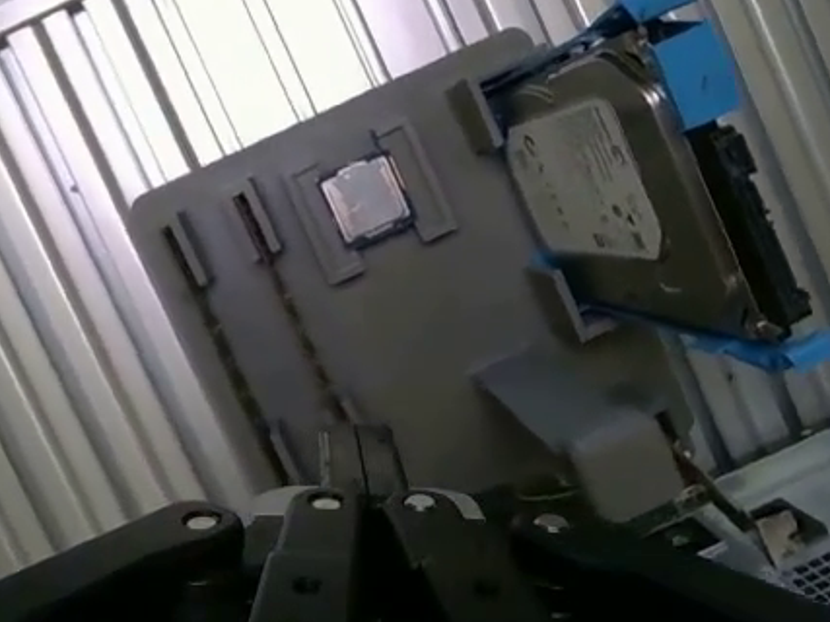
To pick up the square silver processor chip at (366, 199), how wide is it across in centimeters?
~3 centimeters.

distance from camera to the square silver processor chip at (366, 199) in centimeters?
~35 centimeters.

